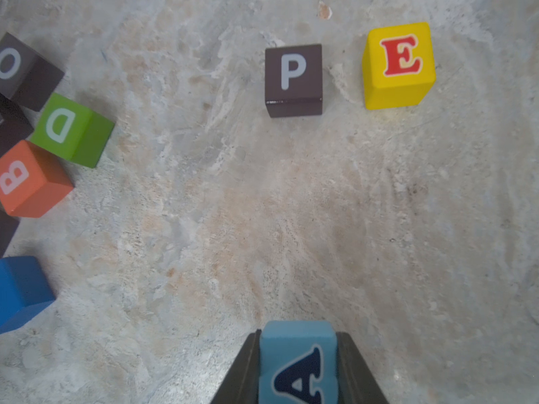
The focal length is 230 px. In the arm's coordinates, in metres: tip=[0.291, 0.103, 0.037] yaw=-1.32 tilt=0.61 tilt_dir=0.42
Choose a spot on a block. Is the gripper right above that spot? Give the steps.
Block: at (300, 377)
Spot straight below the gripper: (300, 343)
Error right in the picture ≈ 0.001 m
Error up in the picture ≈ -0.007 m
Picture right, in the arm's axes = (cos(yaw), sin(yaw)) = (cos(-1.32), sin(-1.32)) = (0.248, -0.969)
Picture up, in the arm's axes = (-sin(yaw), cos(yaw)) = (0.969, 0.248)
Move = error right × picture right + error up × picture up = 0.001 × (0.248, -0.969) + (-0.007) × (0.969, 0.248) = (-0.007, -0.003) m
Target = tip + move = (0.291, 0.103) + (-0.007, -0.003) = (0.284, 0.100) m
Length of the move = √((-0.007)² + (-0.003)²) = 0.008 m
Lined up (within 0.02 m)? 0.008 < 0.02, so yes
